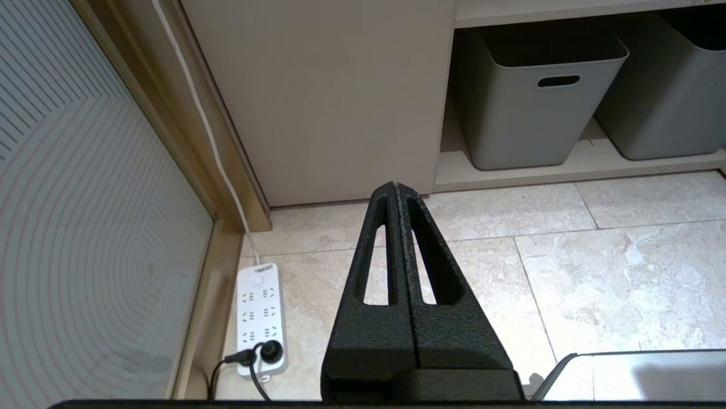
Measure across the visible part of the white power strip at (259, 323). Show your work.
Physical size ~ 24.0 cm
Edges: (254, 266), (265, 381)
Apparent size = sqrt((265 - 254)**2 + (381 - 266)**2) = 116 px
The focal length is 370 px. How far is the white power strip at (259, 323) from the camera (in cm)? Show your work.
Depth = focal length * physical size / apparent size = 370 * 24.0 / 116 = 76.6 cm
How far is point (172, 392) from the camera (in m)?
0.59
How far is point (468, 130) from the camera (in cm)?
94.9
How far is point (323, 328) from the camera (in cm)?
76.8
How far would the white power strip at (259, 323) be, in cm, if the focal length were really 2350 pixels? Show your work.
Depth = focal length * physical size / apparent size = 2350 * 24.0 / 116 = 486.2 cm
